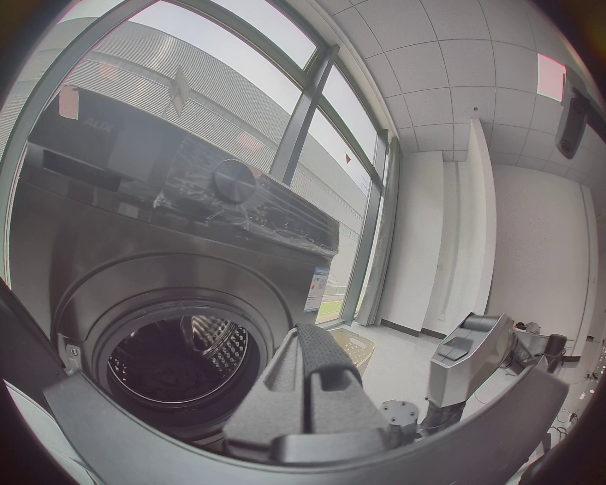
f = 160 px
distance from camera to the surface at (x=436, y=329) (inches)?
69.9 inches

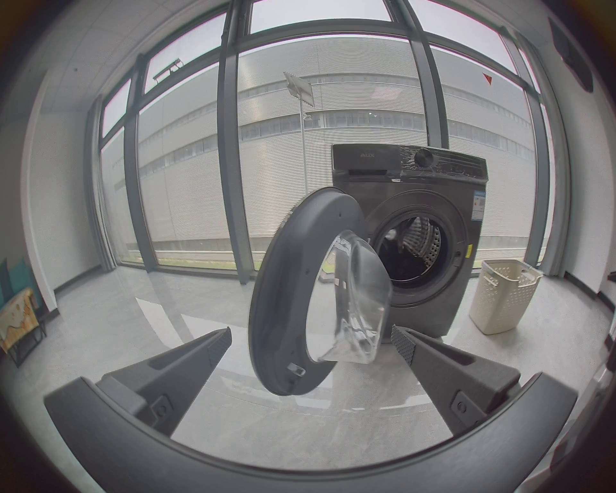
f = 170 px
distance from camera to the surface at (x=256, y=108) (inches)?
39.0 inches

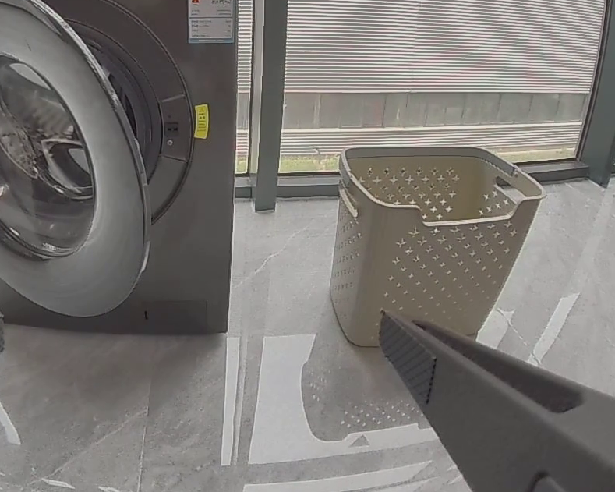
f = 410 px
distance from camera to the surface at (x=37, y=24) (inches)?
11.9 inches

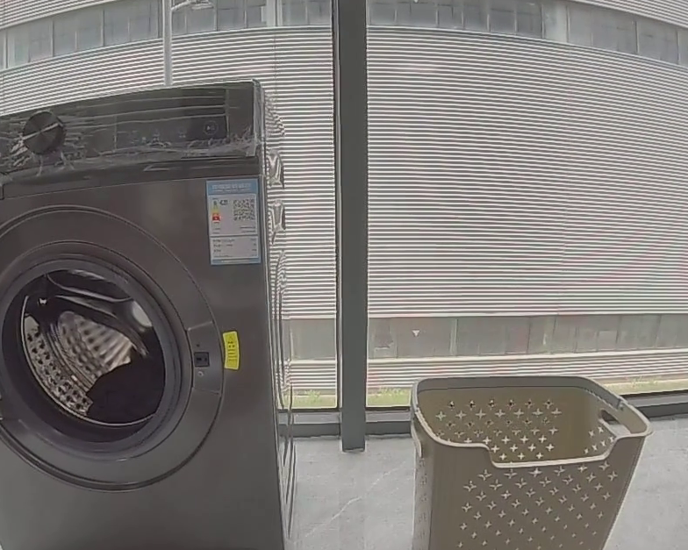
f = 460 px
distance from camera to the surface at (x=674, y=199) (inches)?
50.1 inches

